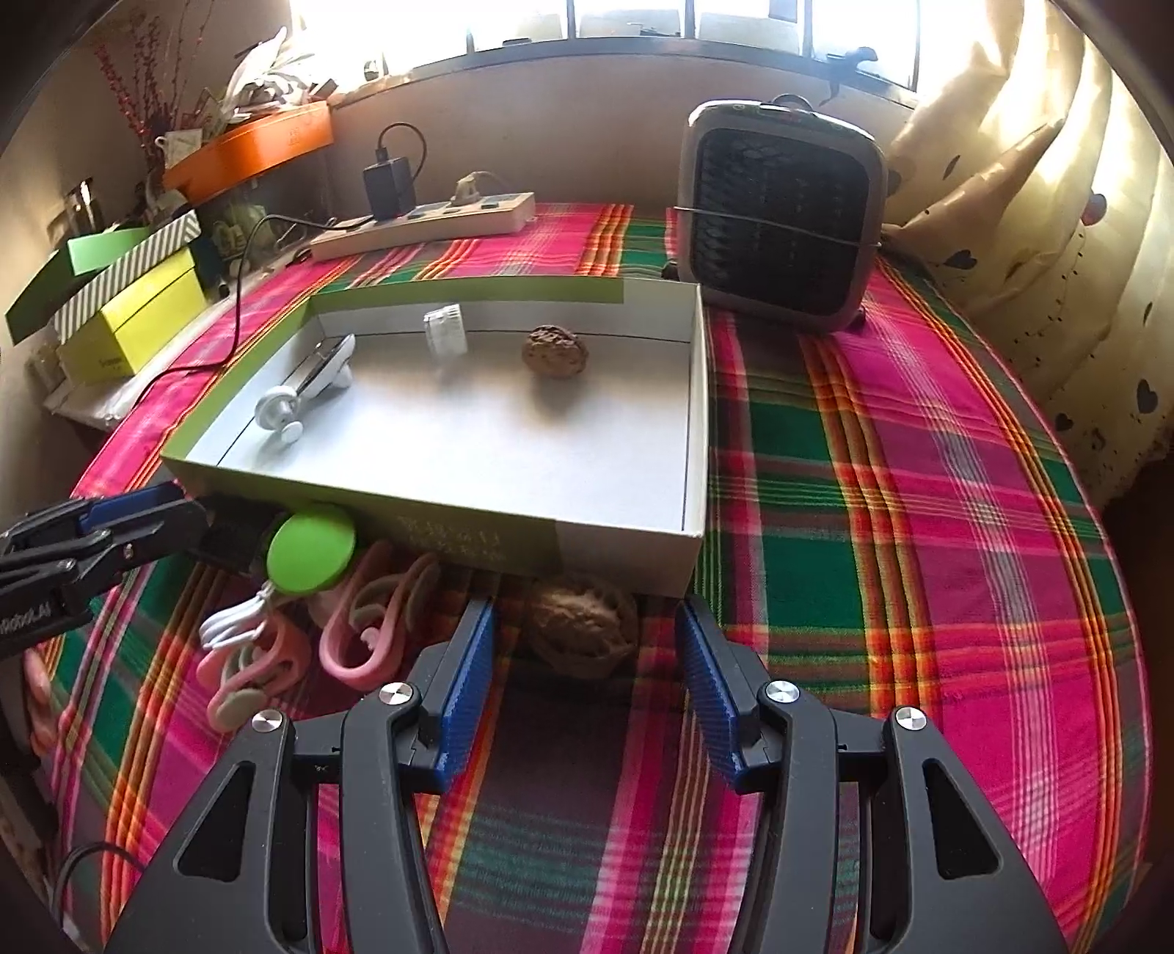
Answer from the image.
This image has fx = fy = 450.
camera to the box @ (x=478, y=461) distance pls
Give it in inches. 6.9 inches
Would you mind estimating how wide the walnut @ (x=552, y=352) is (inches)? 1.1 inches
